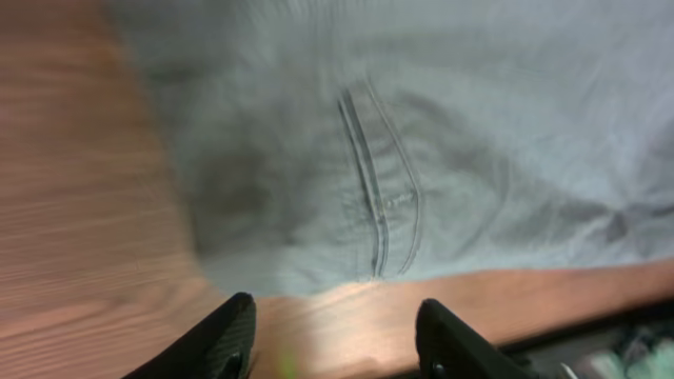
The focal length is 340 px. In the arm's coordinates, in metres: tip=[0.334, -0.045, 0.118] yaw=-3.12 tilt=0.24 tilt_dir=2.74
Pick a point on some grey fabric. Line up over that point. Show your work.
Grey fabric: at (422, 138)
Where the gripper would land: (290, 136)
Offset right in the image ≈ 0.085 m
Offset up in the image ≈ -0.009 m
Image right, in the arm's axes = (cos(yaw), sin(yaw)) = (cos(-3.12), sin(-3.12)) = (-1.000, -0.022)
Image up, in the arm's axes = (-sin(yaw), cos(yaw)) = (0.022, -1.000)
Move = offset right * image right + offset up * image up = 0.085 * (-1.000, -0.022) + (-0.009) * (0.022, -1.000) = (-0.085, 0.007) m
Goal = tip + move = (0.334, -0.045) + (-0.085, 0.007) = (0.249, -0.038) m
Distance to move = sqrt((-0.085)^2 + 0.007^2) = 0.085 m
Lined up to begin with (within 0.02 m)? 0.085 >= 0.02, so no
